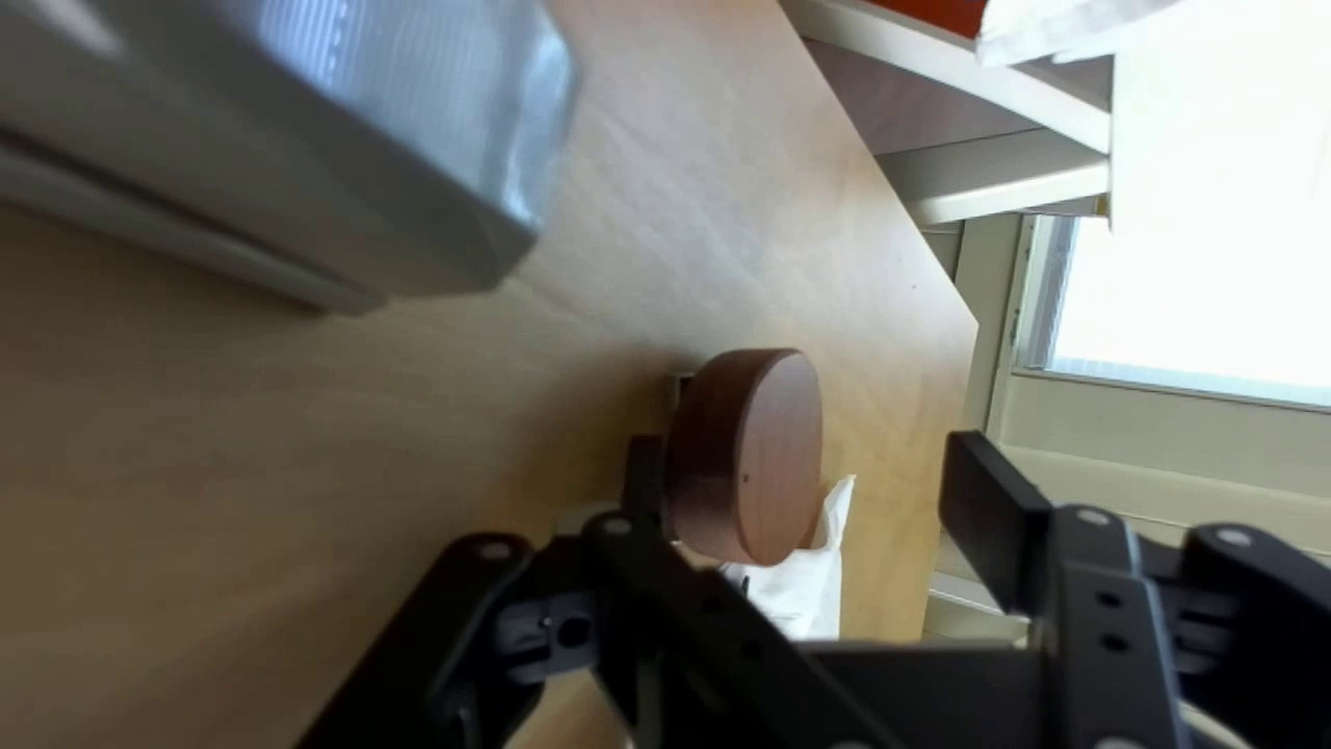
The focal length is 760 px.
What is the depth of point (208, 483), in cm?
9.4
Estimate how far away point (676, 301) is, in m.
0.18
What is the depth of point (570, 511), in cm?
15.8
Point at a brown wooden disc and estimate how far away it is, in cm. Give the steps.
Location: (746, 430)
Edge pixels: (739, 561), (747, 350)
Size in pixels = √((747 - 739)² + (561 - 350)²) = 211 px
Physical size ≈ 4.7 cm
Distance from the camera = focal length · physical size / size in pixels = 760 · 4.7 / 211 = 16.9 cm
